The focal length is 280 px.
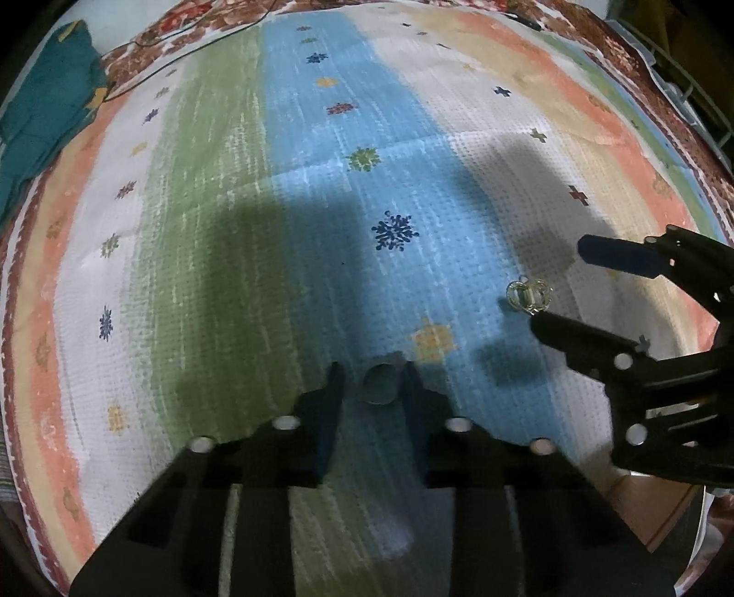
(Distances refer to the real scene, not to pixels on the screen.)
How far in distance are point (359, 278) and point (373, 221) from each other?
0.032 m

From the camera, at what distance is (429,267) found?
13.6 centimetres

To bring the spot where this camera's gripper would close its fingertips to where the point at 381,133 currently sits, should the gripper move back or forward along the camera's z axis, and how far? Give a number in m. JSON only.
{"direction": "forward", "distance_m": 0.031}

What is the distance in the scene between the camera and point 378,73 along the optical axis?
187 mm

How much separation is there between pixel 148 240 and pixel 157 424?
0.371 ft

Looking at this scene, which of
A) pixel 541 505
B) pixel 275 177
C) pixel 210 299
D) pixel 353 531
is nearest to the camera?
pixel 541 505

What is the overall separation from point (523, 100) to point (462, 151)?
121mm

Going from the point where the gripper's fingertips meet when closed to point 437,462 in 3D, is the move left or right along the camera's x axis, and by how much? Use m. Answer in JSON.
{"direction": "right", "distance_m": 0.018}

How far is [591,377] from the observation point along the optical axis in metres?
0.080

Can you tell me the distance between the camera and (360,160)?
0.155m

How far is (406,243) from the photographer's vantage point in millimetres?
139

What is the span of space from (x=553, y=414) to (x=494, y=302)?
2.67 inches

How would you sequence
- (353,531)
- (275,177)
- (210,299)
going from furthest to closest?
(275,177)
(210,299)
(353,531)

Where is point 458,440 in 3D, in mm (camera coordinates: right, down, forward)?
(25, 40, 72)

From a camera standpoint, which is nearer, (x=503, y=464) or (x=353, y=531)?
(x=503, y=464)

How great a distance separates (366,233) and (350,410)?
86 millimetres

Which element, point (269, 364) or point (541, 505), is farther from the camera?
point (269, 364)

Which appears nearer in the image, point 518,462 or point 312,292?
point 518,462

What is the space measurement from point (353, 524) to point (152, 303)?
0.507ft

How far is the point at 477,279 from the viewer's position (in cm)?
13.4

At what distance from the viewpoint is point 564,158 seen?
161 mm

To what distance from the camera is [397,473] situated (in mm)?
107

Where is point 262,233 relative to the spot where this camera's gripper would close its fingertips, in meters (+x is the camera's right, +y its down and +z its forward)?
(-0.059, -0.072, 0.010)

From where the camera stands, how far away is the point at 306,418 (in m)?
0.082

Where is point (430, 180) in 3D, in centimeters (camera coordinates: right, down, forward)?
(3.4, -7.1, 15.0)

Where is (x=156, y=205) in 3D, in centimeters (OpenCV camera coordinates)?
(-15.0, -6.8, 14.5)

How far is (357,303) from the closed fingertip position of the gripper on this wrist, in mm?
35
